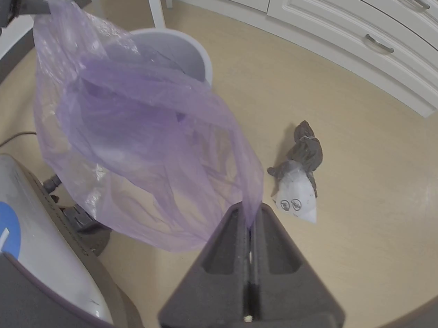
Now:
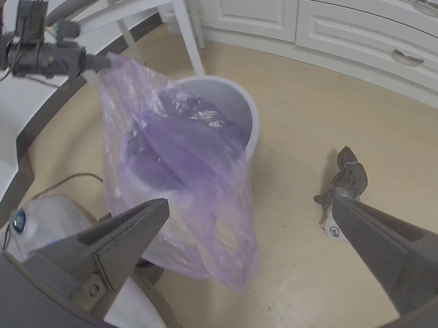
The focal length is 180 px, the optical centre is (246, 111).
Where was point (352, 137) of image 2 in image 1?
[311, 113]
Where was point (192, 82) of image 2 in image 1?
[147, 34]
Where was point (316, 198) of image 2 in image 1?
[270, 170]
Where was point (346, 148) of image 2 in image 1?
[305, 123]
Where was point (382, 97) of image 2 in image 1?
[347, 80]
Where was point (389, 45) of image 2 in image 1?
[362, 29]
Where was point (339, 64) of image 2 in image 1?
[309, 41]
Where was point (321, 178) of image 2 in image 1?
[276, 151]
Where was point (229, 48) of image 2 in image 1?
[197, 11]
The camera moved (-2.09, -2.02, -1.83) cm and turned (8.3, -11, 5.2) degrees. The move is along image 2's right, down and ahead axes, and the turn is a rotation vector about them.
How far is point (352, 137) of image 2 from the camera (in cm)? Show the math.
In image 1: (311, 113)
Lens distortion: too large to triangulate
Depth by eye ≈ 48.3 cm
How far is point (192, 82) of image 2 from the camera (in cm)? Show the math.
In image 1: (147, 34)
Lens distortion: too large to triangulate
Depth by eye ≈ 33.9 cm
